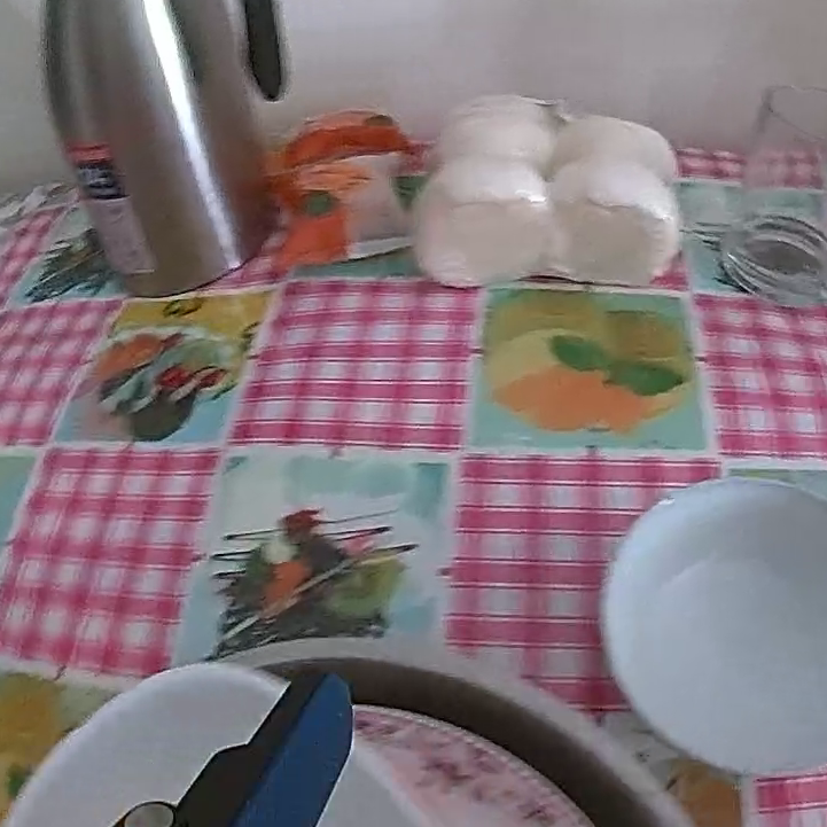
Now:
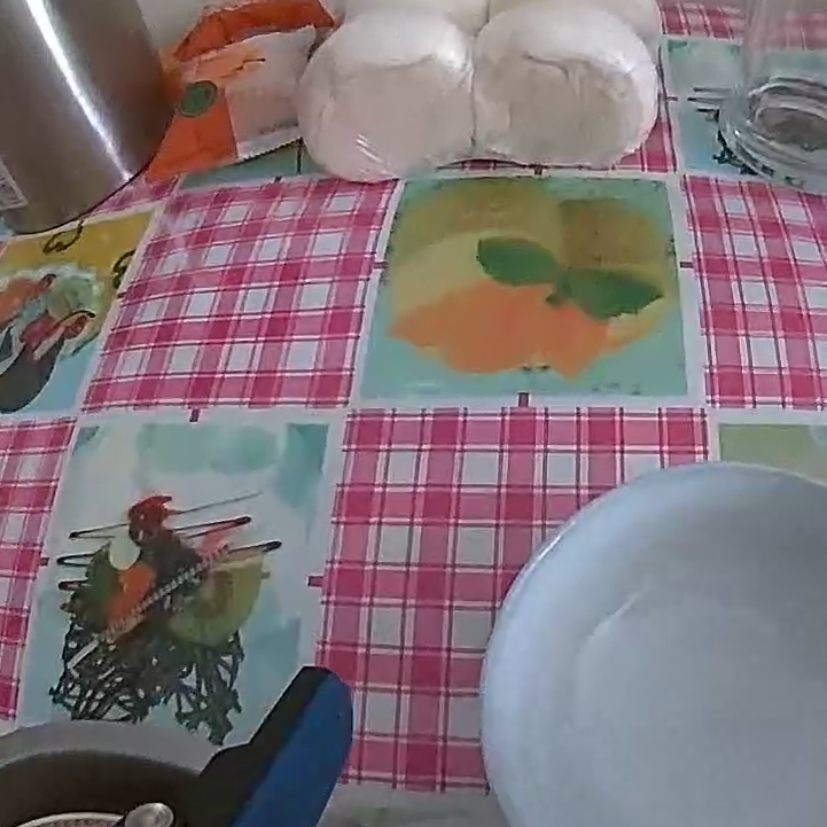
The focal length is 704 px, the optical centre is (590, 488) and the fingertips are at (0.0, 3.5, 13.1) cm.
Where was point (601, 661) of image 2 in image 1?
[665, 611]
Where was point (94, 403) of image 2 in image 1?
[240, 438]
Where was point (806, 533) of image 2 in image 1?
[797, 527]
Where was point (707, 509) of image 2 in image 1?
[739, 511]
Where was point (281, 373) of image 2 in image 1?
[406, 425]
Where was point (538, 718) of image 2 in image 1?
[624, 654]
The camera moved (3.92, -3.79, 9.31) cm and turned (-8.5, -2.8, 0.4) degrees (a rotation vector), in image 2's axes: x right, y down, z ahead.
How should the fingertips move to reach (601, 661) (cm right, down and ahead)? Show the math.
Match in image 1: (665, 611)
Lens distortion: small
With the camera's turn undone = (665, 611) rotated by (8.5, 2.8, -0.4) degrees = (699, 505)
Shift in y = 505 - 661 = -156 px
Pixels from centre = 505 - 488 = 17 px
Depth = (focal length · move down - pixels from centre · move ahead) / shift = (704 · (-3.79) - 17 · 9.31) / (-156) = (-2668.16 - 158.27) / (-156) = -2826.43 / (-156) = 18.1 cm
Right of the camera ≈ 0.3 cm
Down from the camera ≈ 4.6 cm
Offset = (right, down, depth) - fingertips = (0.3, 4.6, 18.1) - (0.0, 3.5, 13.1) = (0.3, 1.1, 5.0) cm
If I closed now, would that point be between the fingertips? no
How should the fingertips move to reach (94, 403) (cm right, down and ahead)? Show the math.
Match in image 1: (240, 438)
Lens distortion: too large to triangulate
Estimated depth ≈ 23.4 cm
Right of the camera ≈ -20.2 cm
Down from the camera ≈ -3.5 cm
Offset = (right, down, depth) - fingertips = (-20.2, -3.5, 23.4) - (0.0, 3.5, 13.1) = (-20.2, -7.0, 10.3) cm
If I closed now, would that point be between the fingertips? no
